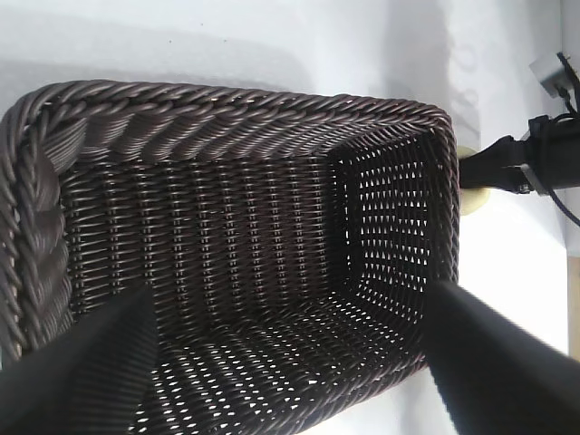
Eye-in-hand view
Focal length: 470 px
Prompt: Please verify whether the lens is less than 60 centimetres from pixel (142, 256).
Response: yes

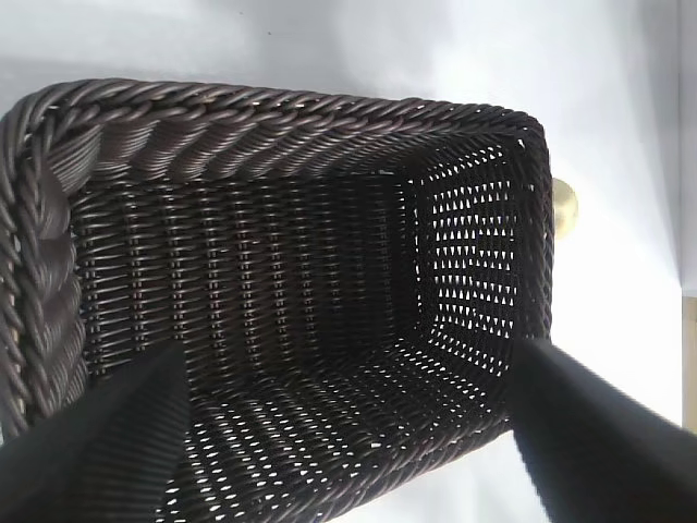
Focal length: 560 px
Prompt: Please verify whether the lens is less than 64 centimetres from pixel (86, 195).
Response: yes

